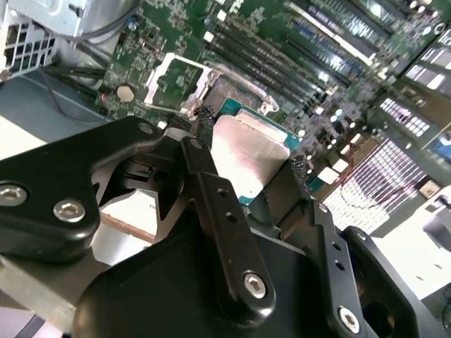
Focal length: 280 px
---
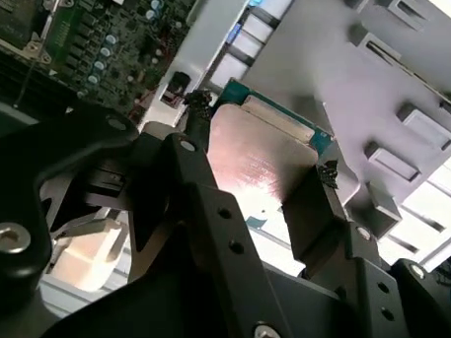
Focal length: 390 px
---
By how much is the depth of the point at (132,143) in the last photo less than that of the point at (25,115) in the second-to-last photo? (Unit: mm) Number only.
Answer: 170
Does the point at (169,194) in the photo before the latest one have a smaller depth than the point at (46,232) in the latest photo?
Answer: no
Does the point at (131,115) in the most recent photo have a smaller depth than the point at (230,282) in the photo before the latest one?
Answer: no
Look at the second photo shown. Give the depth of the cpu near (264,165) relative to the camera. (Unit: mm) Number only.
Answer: 146
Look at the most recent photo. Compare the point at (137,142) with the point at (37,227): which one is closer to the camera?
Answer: point at (37,227)
